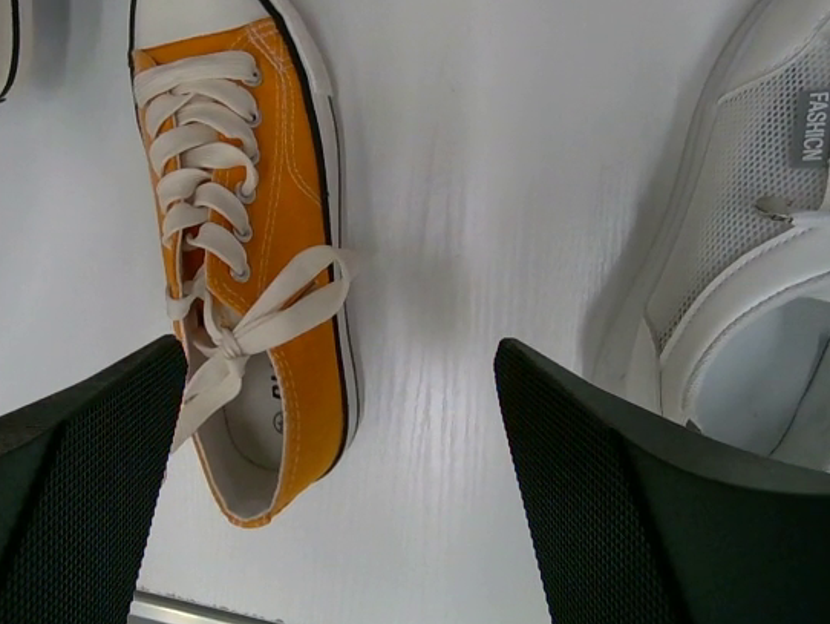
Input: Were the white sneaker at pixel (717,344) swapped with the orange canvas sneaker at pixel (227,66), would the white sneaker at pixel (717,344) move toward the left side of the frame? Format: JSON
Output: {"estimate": "yes"}
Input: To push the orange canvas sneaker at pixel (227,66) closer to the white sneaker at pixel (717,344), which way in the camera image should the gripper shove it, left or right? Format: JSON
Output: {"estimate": "right"}
